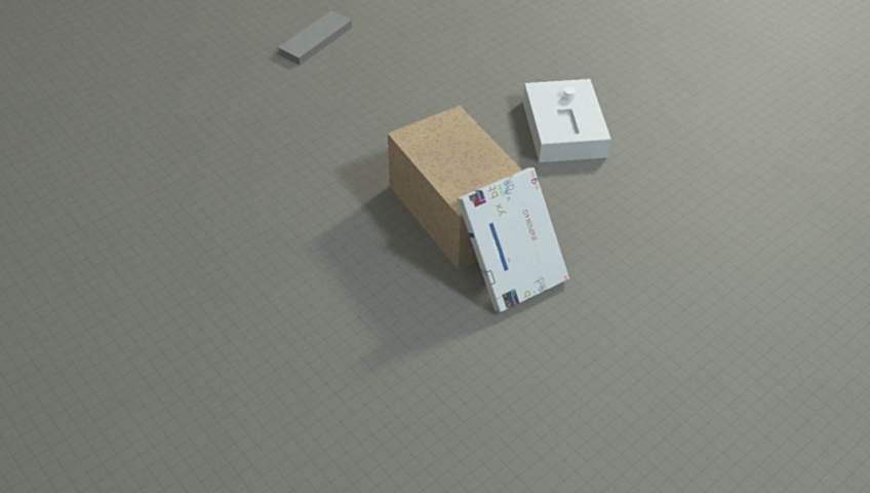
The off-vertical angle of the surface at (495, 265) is 39 degrees.
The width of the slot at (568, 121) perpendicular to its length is 1.3 cm.
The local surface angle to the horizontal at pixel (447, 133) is 0 degrees.
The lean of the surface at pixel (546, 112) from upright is 90 degrees.
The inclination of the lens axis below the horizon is 48 degrees.
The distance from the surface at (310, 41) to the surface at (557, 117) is 23.5 cm.
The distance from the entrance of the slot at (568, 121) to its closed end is 0.4 cm.
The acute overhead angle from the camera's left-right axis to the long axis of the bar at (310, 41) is 53 degrees.
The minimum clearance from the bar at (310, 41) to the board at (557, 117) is 18.0 cm.
